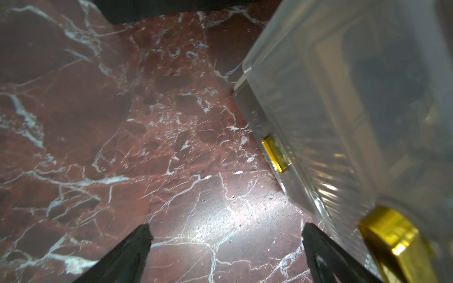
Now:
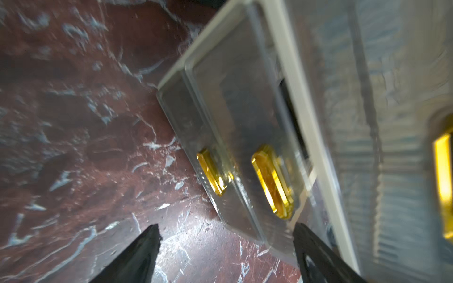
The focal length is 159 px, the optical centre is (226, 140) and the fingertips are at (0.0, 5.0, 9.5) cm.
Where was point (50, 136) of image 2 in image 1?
[180, 120]
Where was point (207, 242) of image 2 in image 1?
[270, 208]
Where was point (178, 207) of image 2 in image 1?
[248, 175]
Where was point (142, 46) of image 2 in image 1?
[228, 53]
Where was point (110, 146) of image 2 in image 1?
[207, 127]
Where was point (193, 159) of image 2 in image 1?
[260, 142]
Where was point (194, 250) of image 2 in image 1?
[259, 210]
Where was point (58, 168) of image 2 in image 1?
[183, 138]
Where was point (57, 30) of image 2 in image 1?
[183, 55]
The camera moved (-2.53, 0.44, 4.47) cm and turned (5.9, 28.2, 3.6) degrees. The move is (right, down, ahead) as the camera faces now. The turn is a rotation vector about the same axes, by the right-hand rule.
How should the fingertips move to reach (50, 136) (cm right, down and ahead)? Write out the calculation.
In image 1: (180, 120)
Lens distortion: small, but non-square pixels can throw off triangulation
Estimated depth ≈ 13.3 cm
Right of the camera = (x − centre x) × depth ÷ focal length = (50 − 226) × 13.3 ÷ 159 = -14.7 cm
Down from the camera = (y − centre y) × depth ÷ focal length = (136 − 140) × 13.3 ÷ 159 = -0.3 cm
Offset = (right, down, depth) − fingertips = (-14.7, -0.3, 13.3) − (0.0, 5.0, 9.5) = (-14.7, -5.3, 3.8) cm
Would the fingertips close on that exact spot? no
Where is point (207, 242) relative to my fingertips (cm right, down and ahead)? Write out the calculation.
In image 1: (270, 208)
Lens distortion: small, but non-square pixels can throw off triangulation
Estimated depth ≈ 21.9 cm
Right of the camera ≈ -2.6 cm
Down from the camera ≈ 13.1 cm
Offset = (right, down, depth) − fingertips = (-2.6, 13.1, 21.9) − (0.0, 5.0, 9.5) = (-2.6, 8.1, 12.4) cm
Would the fingertips close on that exact spot? no
